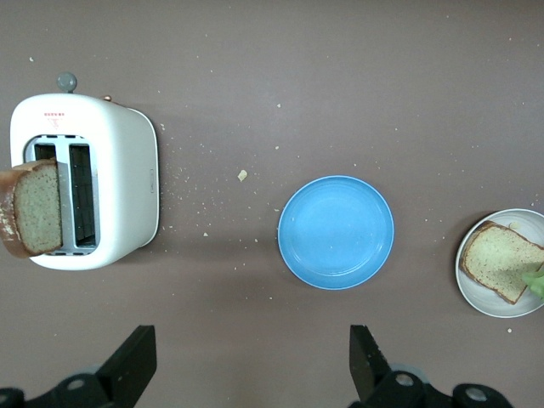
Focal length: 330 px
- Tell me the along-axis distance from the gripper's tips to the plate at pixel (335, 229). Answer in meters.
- 0.414 m
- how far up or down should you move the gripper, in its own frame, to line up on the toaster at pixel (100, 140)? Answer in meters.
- up 0.123 m
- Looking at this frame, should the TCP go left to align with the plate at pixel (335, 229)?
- no
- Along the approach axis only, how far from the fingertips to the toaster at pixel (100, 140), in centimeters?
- 24.5 cm
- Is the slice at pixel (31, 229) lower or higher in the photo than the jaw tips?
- higher
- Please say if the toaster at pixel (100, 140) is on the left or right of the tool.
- left
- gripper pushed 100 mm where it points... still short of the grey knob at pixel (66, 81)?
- yes
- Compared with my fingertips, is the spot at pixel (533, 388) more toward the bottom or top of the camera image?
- bottom
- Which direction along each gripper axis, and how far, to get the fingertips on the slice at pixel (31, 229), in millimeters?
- left 257 mm, then up 21 mm, then forward 196 mm
